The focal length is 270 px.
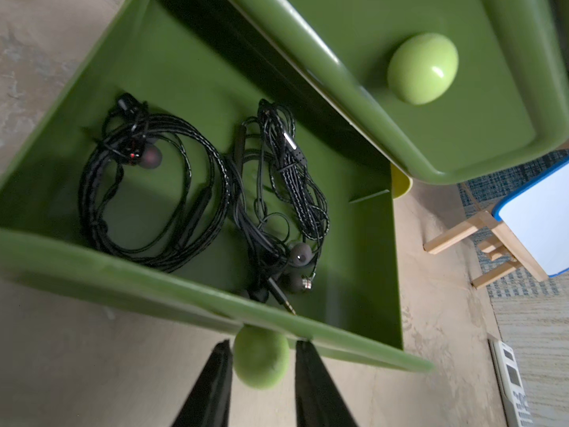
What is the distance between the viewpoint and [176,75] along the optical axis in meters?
0.135

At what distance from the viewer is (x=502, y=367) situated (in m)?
0.429

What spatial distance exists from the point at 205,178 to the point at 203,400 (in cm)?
9.8

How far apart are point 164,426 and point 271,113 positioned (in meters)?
0.152

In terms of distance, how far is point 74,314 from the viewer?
0.322 feet

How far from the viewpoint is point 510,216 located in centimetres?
32.4

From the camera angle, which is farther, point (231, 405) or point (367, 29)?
point (367, 29)

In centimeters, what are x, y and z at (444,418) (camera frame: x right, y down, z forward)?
(15.5, 18.8, 27.9)

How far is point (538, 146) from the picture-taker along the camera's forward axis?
0.136m

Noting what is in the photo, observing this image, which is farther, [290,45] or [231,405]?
[290,45]

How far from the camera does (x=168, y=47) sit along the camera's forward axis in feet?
0.438

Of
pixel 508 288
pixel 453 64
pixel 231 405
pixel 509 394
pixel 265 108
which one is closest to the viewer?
pixel 231 405

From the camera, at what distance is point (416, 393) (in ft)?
0.841

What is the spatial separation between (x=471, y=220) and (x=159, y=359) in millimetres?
371

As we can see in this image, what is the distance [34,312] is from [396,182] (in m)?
0.209

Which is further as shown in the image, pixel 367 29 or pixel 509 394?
pixel 509 394

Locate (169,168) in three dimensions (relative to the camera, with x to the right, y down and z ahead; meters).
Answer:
(-0.057, -0.021, 0.126)

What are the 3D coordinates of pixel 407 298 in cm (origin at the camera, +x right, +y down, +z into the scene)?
(13.0, 8.4, 29.7)

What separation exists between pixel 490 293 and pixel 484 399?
0.973 feet

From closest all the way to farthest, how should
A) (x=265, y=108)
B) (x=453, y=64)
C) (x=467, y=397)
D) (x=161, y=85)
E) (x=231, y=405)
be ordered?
(x=231, y=405)
(x=453, y=64)
(x=161, y=85)
(x=265, y=108)
(x=467, y=397)

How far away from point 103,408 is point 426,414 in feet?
0.895

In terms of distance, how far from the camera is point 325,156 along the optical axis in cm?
20.7

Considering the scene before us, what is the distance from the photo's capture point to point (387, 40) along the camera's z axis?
9.9 cm
